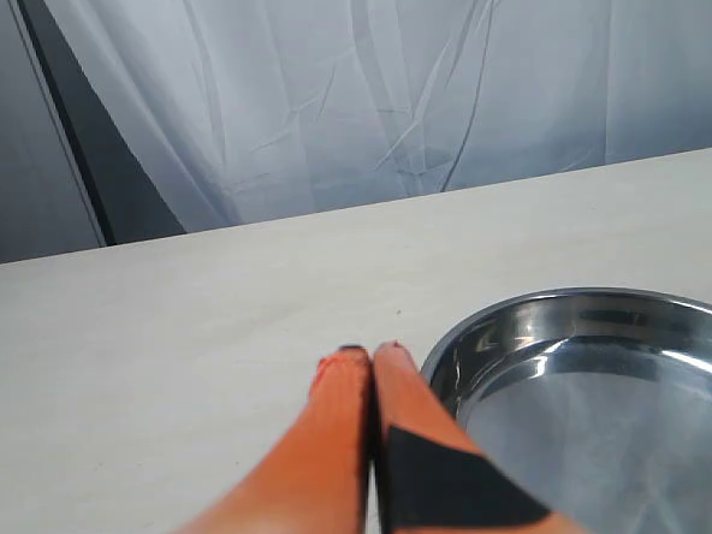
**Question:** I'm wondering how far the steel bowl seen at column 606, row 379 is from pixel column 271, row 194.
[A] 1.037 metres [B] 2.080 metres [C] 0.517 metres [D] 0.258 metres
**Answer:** [C] 0.517 metres

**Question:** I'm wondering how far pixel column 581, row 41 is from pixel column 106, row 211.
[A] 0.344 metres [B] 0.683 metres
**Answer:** [B] 0.683 metres

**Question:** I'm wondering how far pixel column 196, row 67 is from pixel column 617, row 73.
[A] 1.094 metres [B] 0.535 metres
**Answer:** [B] 0.535 metres

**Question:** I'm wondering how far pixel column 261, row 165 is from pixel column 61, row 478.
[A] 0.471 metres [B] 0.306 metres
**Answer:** [A] 0.471 metres

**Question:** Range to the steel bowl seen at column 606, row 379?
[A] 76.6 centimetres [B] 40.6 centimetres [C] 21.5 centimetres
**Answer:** [B] 40.6 centimetres

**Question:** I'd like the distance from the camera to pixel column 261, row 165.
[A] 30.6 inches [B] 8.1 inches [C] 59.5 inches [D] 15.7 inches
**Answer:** [A] 30.6 inches

